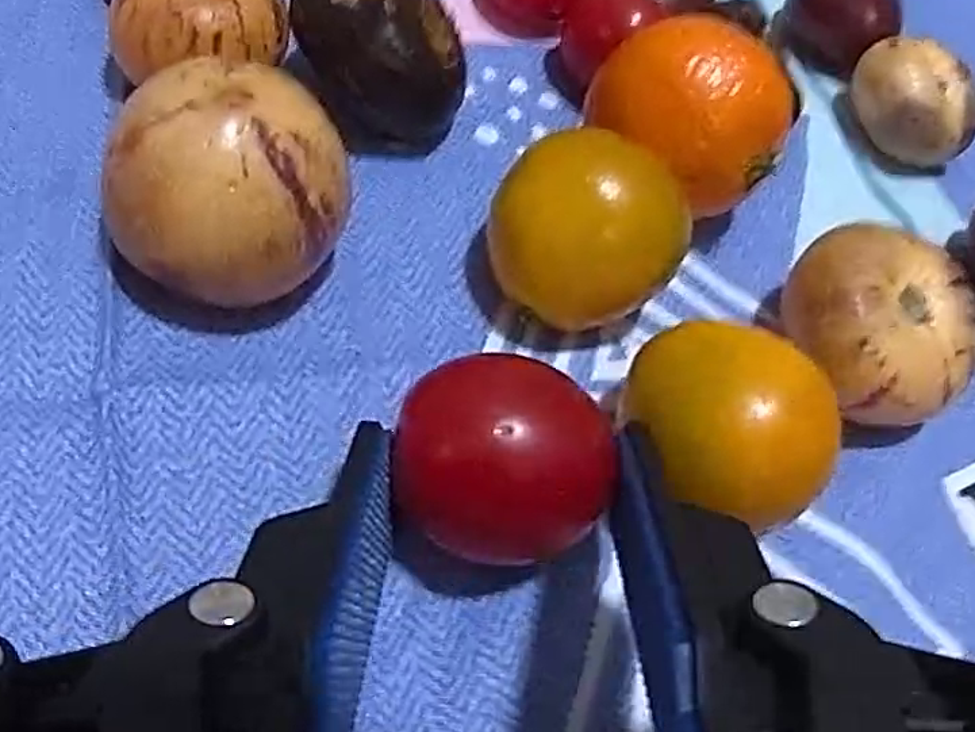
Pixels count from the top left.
If the red tomato near (501, 448) were stacked directly on top of the orange near (697, 87), which way would the red tomato near (501, 448) have to shift sideways in the image: left or right? Answer in JSON. Answer: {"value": "right"}
In a frame centered on the red tomato near (501, 448) with image x pointing right, is the x coordinate of the orange near (697, 87) negative or positive? Answer in JSON. Answer: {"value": "positive"}
In a camera coordinate system whose z axis points into the scene, would the orange near (697, 87) sit at a lower z than the red tomato near (501, 448)? Answer in JSON. Answer: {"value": "no"}
